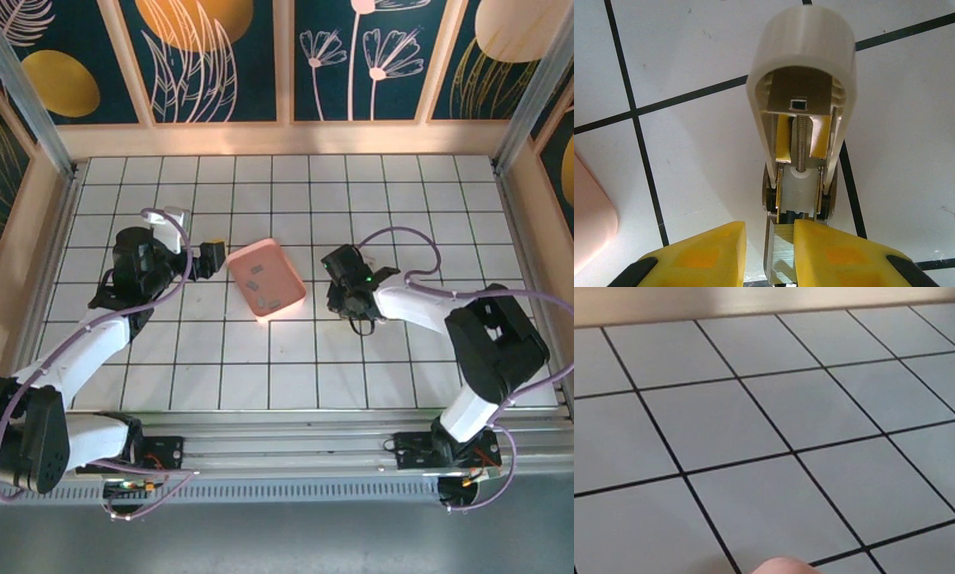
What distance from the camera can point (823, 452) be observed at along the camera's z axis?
0.458 meters

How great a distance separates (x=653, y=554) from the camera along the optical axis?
332 mm

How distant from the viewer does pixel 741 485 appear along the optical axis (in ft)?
1.318

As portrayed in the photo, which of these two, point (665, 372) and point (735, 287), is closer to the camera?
point (665, 372)

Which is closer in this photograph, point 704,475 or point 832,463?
point 704,475

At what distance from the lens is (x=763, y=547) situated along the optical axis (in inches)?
14.28

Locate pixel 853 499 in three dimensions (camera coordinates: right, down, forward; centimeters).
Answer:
(6.7, 5.3, 42.4)

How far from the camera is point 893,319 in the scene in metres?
0.681

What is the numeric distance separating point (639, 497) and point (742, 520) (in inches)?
2.92

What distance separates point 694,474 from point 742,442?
58mm

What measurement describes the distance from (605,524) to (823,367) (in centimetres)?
30.0

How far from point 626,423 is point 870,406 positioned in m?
0.235

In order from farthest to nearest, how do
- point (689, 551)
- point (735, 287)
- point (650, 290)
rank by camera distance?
point (735, 287) → point (650, 290) → point (689, 551)

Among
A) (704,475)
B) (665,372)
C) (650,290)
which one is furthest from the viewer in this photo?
(650,290)

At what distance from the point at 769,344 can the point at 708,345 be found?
0.067 metres

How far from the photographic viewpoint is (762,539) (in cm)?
36.8

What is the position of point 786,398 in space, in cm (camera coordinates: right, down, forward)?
(1.9, -2.8, 50.1)

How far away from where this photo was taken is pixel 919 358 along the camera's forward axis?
624 mm

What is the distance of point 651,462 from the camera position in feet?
1.288

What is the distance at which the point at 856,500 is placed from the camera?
0.424 meters

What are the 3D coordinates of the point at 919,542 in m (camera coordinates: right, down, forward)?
(0.114, 0.083, 0.410)

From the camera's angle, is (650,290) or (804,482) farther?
(650,290)

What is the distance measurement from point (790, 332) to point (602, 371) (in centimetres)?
22.0
